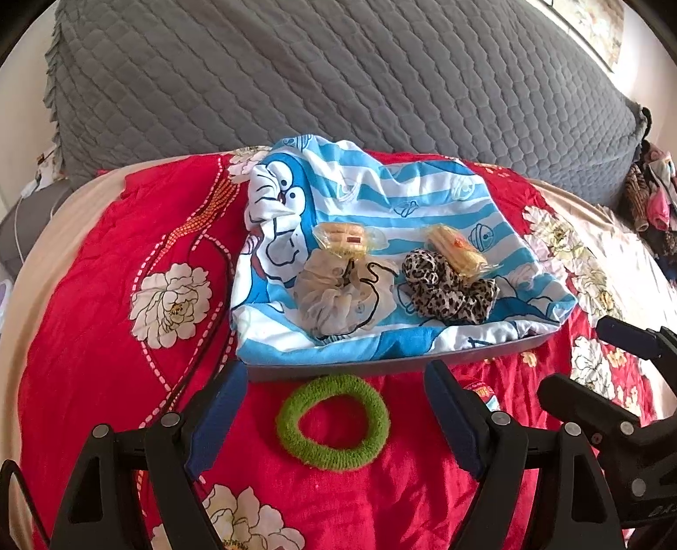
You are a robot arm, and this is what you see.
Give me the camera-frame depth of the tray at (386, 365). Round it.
The distance between the camera and the tray at (386, 365) comes out to 19 cm.
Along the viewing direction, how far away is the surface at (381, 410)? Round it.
From the lens, the surface at (381, 410) is about 17 cm away.
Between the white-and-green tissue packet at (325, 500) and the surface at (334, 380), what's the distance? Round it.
I can't tell, because I don't see any white-and-green tissue packet.
